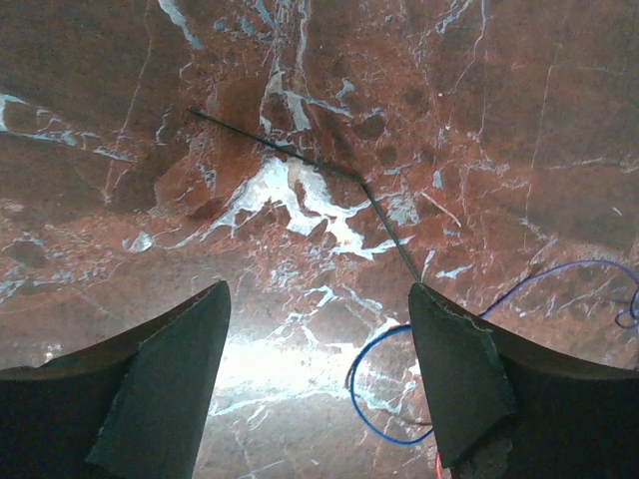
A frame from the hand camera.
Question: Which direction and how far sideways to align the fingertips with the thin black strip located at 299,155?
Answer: The TCP must translate sideways to align with the thin black strip located at 299,155, by 3 millimetres left.

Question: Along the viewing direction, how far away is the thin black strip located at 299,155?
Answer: The distance between the lens and the thin black strip located at 299,155 is 175 millimetres.

